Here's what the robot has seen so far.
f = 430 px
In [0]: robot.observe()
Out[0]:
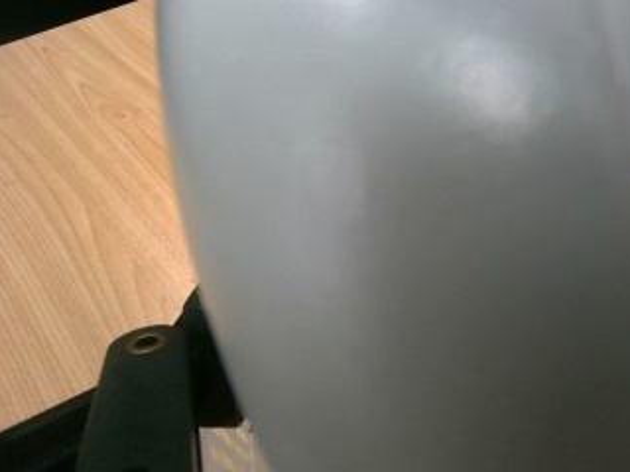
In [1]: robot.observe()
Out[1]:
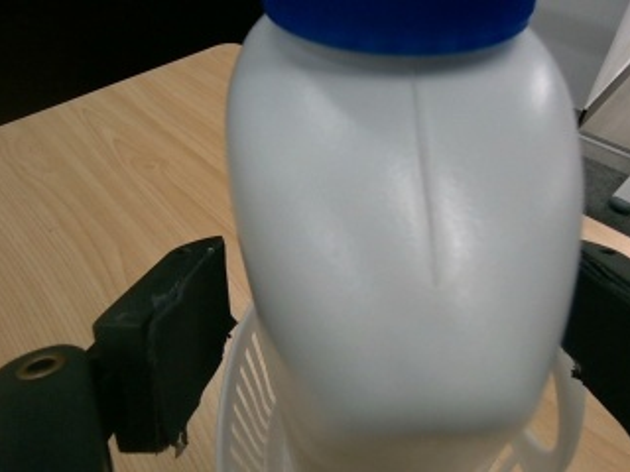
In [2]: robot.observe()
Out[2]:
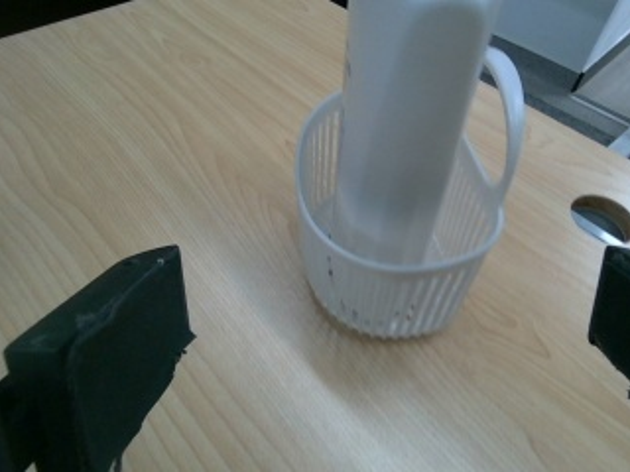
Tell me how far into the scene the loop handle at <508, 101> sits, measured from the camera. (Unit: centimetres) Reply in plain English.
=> It's roughly 17.4 centimeters from the lens.
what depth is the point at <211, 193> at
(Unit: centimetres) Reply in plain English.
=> Close to 33.0 centimeters.
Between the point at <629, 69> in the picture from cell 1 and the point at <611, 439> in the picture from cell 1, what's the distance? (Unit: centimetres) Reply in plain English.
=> I'd say 182.7 centimeters.
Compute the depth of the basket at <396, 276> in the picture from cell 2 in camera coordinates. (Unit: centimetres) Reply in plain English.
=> Maybe 19.8 centimeters.
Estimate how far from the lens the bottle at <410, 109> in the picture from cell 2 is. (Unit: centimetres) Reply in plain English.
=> I'd say 14.7 centimeters.
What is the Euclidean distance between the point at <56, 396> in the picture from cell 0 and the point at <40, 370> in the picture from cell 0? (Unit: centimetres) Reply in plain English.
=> Best guess: 1.8 centimeters.
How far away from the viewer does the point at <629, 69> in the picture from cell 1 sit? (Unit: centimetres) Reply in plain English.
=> 151.7 centimeters from the camera.
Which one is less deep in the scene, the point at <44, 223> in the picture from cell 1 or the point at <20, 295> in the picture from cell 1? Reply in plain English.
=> It looks like the point at <20, 295> in the picture from cell 1 is nearer.
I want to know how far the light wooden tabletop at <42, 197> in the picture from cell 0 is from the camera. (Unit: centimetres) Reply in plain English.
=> The light wooden tabletop at <42, 197> in the picture from cell 0 sits about 29.3 centimeters away.
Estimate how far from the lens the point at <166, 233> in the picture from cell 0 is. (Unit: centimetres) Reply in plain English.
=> Roughly 27.1 centimeters from the viewpoint.
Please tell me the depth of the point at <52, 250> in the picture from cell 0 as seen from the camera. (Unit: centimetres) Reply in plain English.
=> Estimated at 26.6 centimeters.
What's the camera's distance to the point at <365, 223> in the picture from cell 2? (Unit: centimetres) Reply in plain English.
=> 19.9 centimeters or so.
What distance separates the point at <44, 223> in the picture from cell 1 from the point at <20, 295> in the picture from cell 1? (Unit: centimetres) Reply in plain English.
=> ~6.9 centimeters
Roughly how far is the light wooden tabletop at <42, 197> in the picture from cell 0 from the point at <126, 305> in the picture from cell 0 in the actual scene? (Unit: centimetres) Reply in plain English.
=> Somewhere around 11.1 centimeters.
